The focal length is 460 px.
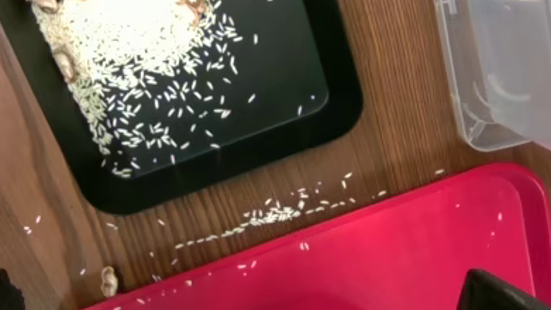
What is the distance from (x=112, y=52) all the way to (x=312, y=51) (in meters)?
0.135

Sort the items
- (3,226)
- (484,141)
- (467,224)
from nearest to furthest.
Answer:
(3,226)
(484,141)
(467,224)

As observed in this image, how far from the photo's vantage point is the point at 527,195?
38.0cm

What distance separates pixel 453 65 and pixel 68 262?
1.042 feet

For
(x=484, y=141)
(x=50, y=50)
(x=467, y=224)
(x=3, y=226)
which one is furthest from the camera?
(x=467, y=224)

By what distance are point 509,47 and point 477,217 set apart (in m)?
0.143

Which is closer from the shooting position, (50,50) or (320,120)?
(50,50)

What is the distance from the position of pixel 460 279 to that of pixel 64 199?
323 mm

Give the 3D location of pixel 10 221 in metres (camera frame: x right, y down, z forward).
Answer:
(-0.190, 0.048, 0.316)

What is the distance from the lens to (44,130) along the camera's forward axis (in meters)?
0.301

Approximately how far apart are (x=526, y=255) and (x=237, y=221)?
24.8 centimetres

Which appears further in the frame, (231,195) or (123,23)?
(231,195)

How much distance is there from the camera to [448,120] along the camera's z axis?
0.356 metres

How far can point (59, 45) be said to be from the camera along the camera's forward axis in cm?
28.4

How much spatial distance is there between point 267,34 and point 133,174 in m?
0.135

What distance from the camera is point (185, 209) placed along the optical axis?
1.106 feet

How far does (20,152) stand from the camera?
0.302 meters

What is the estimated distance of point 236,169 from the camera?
316 mm

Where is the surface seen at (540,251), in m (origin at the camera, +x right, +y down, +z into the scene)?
(0.217, 0.079, 0.397)

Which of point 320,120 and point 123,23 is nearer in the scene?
point 123,23

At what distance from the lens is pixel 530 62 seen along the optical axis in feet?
0.919

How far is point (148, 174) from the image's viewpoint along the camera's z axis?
0.321 meters

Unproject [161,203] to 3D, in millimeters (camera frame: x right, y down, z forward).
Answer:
(-78, 33, 307)
